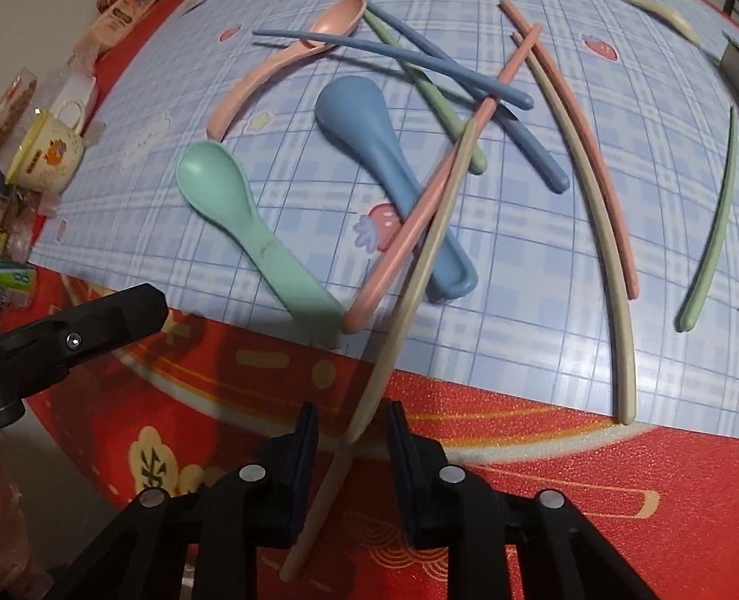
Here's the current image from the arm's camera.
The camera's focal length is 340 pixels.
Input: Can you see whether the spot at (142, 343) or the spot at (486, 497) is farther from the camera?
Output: The spot at (142, 343)
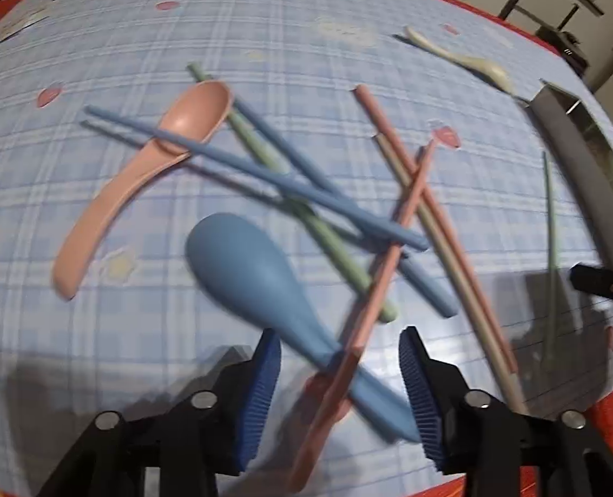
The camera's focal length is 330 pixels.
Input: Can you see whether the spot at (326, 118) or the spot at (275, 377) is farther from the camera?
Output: The spot at (326, 118)
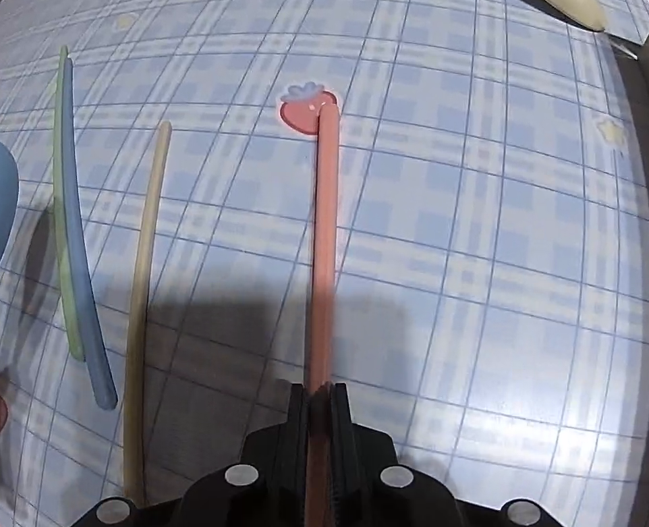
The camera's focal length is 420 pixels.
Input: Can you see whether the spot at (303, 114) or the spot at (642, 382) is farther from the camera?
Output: The spot at (303, 114)
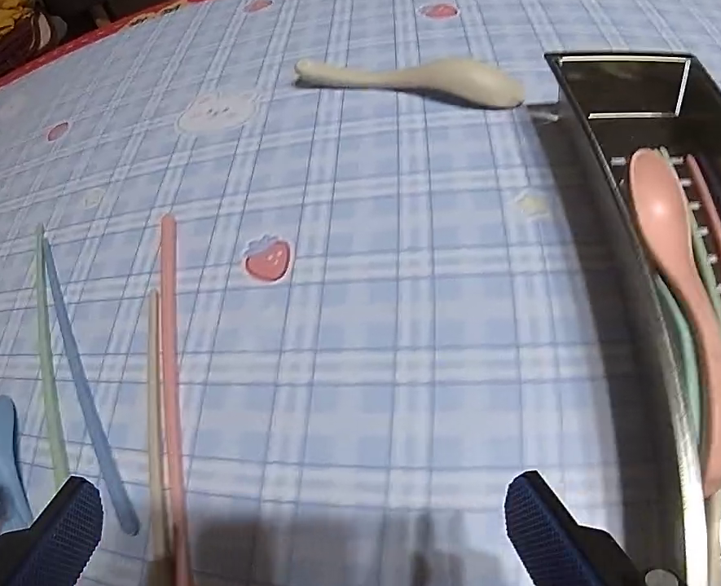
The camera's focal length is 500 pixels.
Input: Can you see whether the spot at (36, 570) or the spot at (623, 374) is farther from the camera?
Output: The spot at (623, 374)
